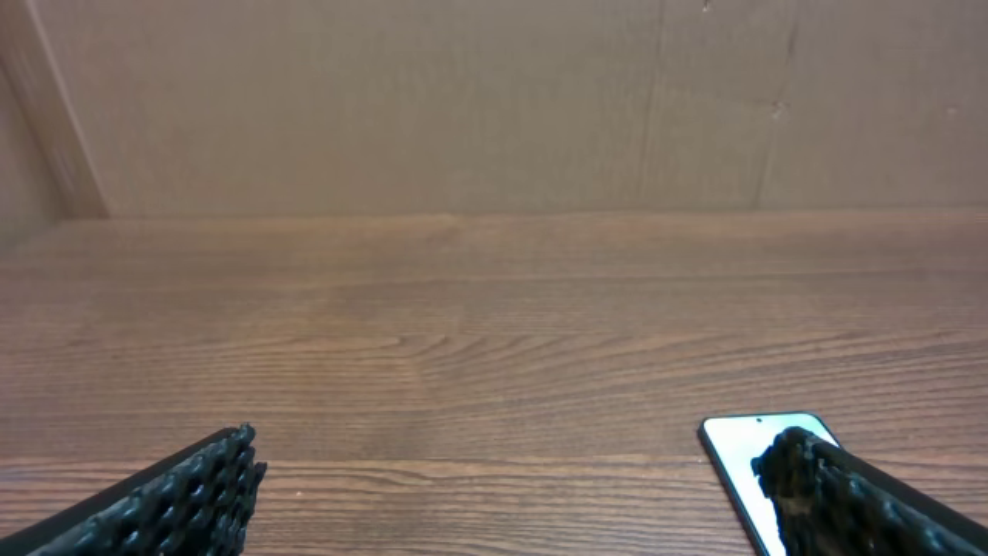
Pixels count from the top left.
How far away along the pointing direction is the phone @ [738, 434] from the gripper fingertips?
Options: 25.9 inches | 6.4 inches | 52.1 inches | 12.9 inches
6.4 inches
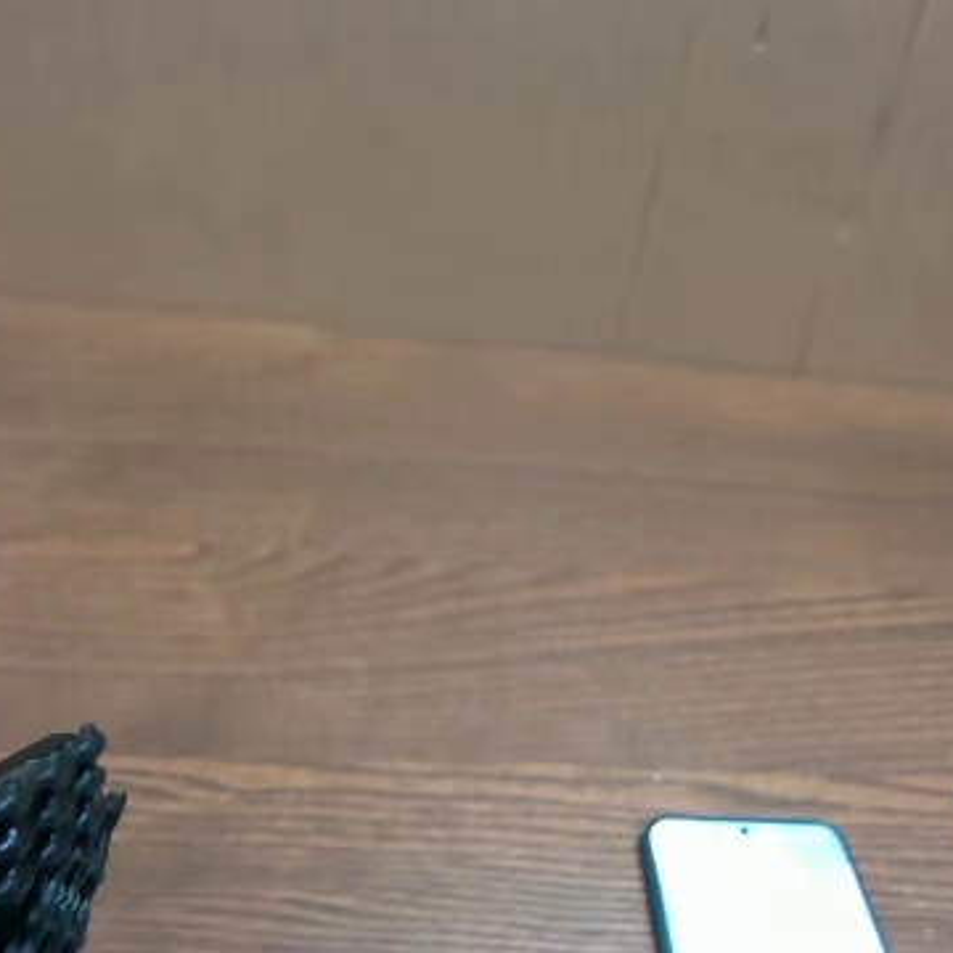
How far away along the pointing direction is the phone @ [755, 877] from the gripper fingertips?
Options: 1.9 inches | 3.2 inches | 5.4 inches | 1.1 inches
5.4 inches
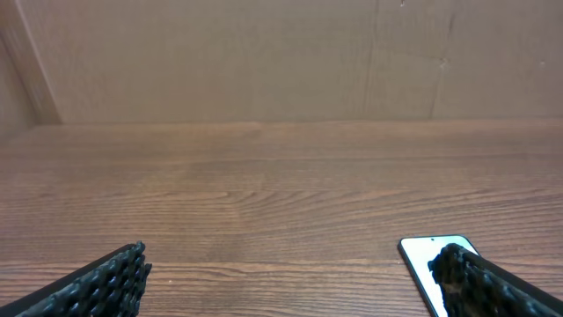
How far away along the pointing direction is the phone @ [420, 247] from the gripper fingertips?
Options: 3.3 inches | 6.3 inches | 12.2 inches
6.3 inches
